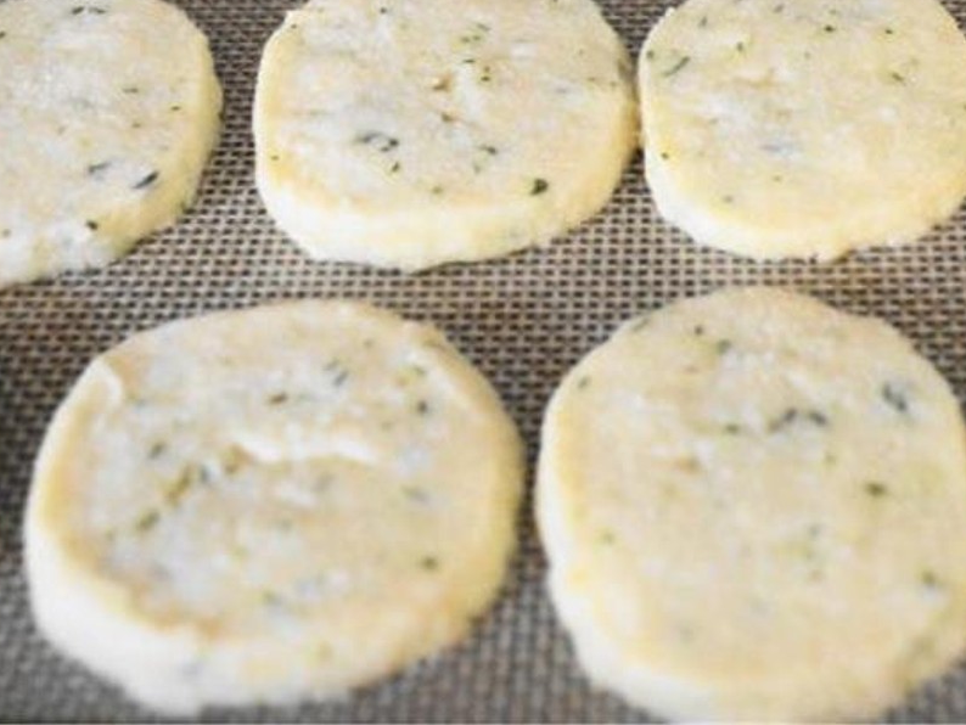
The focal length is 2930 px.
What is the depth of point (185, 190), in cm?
31.7
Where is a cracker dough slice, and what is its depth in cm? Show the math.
Pixel: (269, 506)
Opposite edges: (26, 565), (520, 444)
Apparent span = √((520 - 26)² + (565 - 444)²) = 509 px
Actual span ≈ 4.8 cm
Distance from the camera = focal length × actual span / apparent span = 2930 × 4.8 / 509 = 27.6 cm
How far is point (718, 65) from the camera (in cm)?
32.4
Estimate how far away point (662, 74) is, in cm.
32.4
